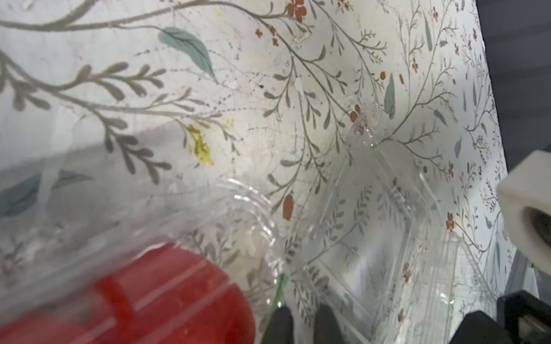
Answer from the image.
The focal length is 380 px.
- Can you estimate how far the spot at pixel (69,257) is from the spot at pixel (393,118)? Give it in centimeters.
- about 21.3 cm
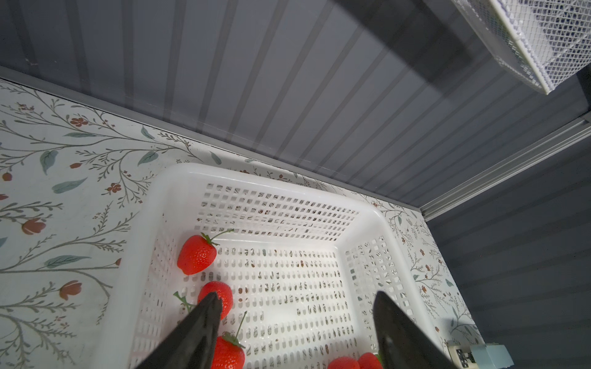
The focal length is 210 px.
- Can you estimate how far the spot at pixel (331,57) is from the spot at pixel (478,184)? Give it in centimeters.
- about 61.1 cm
